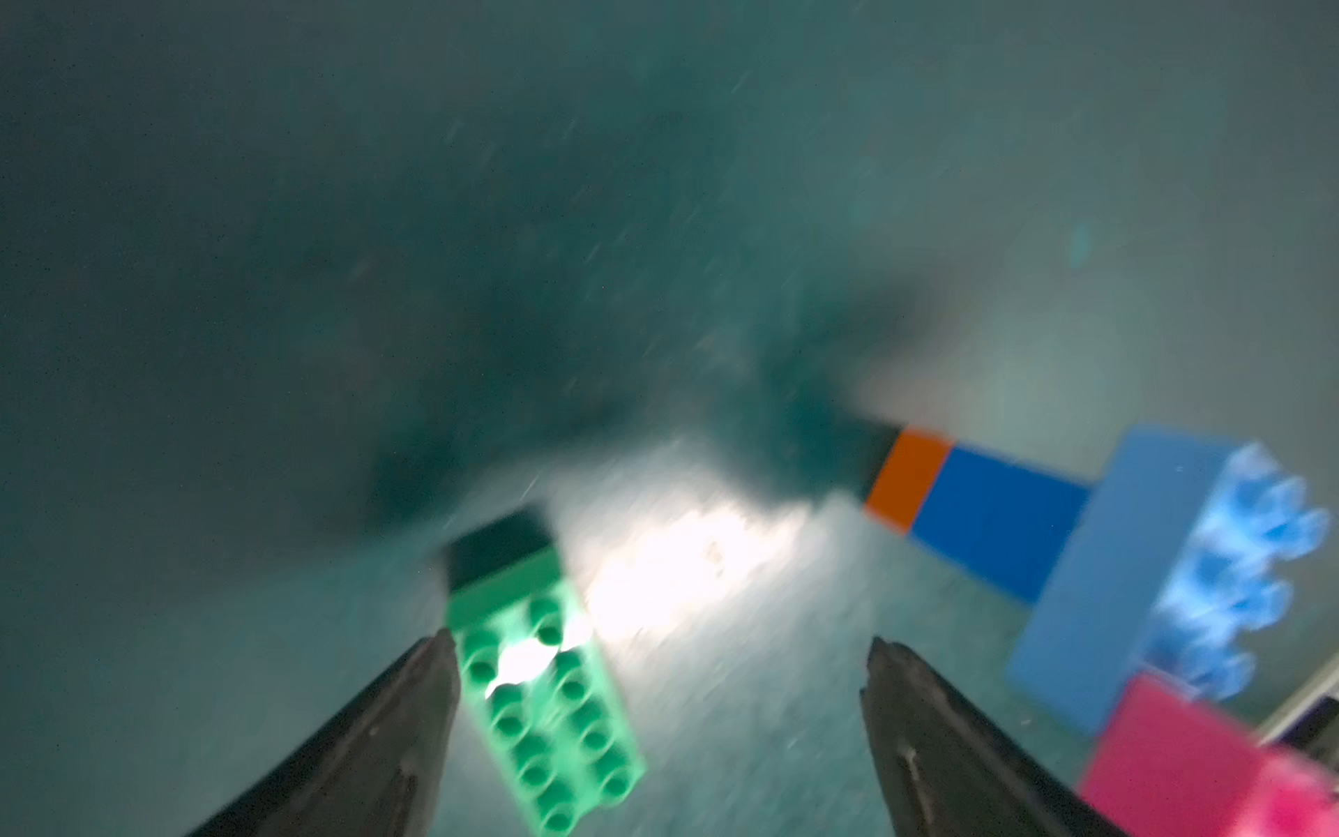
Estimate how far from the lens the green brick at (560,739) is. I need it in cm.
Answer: Roughly 11.9 cm.
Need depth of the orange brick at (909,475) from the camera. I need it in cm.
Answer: Roughly 15.0 cm.
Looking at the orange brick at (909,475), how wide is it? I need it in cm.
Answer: Roughly 1.6 cm.
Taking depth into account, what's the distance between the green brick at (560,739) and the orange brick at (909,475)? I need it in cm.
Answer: Roughly 12.4 cm.
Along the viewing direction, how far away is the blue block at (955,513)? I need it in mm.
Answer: Roughly 134 mm.
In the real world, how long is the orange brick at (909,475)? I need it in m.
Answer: Roughly 0.031 m.
